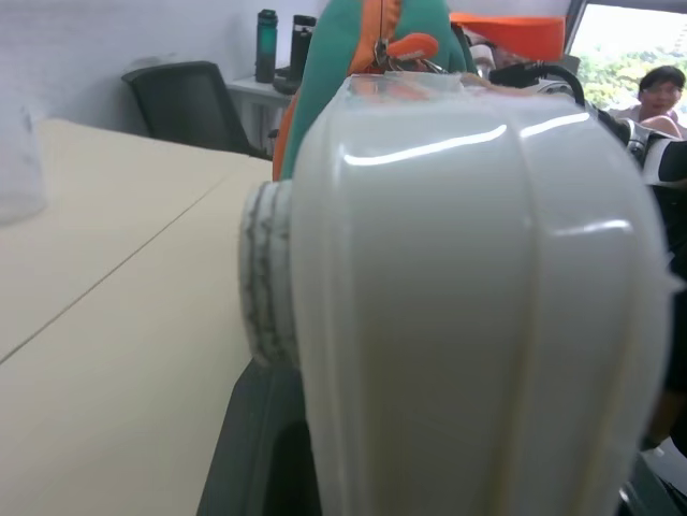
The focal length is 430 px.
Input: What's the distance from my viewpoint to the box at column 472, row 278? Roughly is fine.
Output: Depth: 2 in.
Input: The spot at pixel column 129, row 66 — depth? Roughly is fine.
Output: Close to 36 in.
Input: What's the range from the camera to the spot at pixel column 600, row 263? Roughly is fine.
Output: 2 in, roughly.
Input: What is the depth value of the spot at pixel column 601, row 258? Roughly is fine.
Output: 2 in, roughly.
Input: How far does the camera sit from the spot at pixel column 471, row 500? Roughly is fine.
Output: That's 2 in.
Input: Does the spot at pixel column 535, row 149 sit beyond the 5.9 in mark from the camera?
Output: no
